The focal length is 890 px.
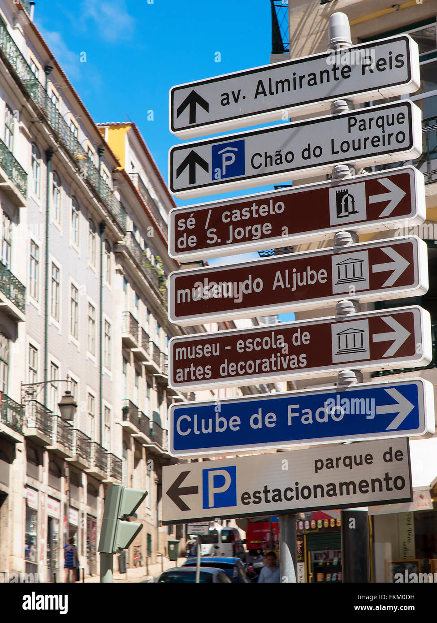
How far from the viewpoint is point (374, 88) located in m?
5.68

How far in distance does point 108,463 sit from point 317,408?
114 ft

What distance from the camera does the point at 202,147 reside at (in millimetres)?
6082

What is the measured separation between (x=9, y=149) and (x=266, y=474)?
2701cm

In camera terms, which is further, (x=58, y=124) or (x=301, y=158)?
(x=58, y=124)

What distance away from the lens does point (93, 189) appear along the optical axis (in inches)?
1572

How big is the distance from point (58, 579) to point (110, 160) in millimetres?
21997

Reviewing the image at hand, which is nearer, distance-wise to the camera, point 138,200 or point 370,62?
point 370,62

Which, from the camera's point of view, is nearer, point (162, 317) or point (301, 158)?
point (301, 158)

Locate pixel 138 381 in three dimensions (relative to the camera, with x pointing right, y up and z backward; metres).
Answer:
(-4.31, -3.77, -47.91)

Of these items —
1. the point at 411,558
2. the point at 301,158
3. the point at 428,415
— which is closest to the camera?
the point at 428,415

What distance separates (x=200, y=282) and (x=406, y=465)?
1882 millimetres

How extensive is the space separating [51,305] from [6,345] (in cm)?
495

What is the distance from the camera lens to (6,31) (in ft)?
98.5

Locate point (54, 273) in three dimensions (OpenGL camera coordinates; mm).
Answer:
(-6391, 1480, -34625)

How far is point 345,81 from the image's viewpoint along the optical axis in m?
5.80

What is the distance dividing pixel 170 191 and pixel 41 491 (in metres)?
26.5

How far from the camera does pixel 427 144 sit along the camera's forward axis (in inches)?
485

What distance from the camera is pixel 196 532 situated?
1827 cm

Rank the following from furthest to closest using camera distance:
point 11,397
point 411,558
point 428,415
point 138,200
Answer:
point 138,200 > point 11,397 > point 411,558 > point 428,415

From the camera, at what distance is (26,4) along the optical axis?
33.4 metres

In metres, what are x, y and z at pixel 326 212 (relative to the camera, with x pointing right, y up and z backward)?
(0.68, 0.63, -5.59)

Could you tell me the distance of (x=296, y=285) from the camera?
5555mm
